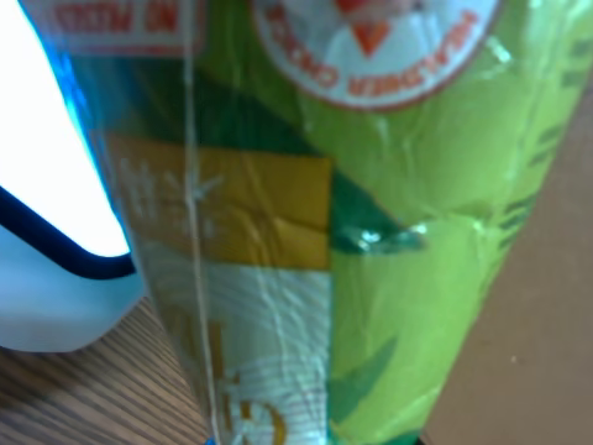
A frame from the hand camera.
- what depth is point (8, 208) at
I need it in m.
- The depth is 0.092 metres.
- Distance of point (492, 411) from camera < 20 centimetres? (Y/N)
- N
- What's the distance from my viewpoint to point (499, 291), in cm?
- The camera is 24.5 centimetres from point (499, 291).
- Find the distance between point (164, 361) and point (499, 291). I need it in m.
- 0.198 metres
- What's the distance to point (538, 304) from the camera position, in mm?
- Close to 236 millimetres.
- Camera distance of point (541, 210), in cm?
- Maybe 19.2 centimetres.
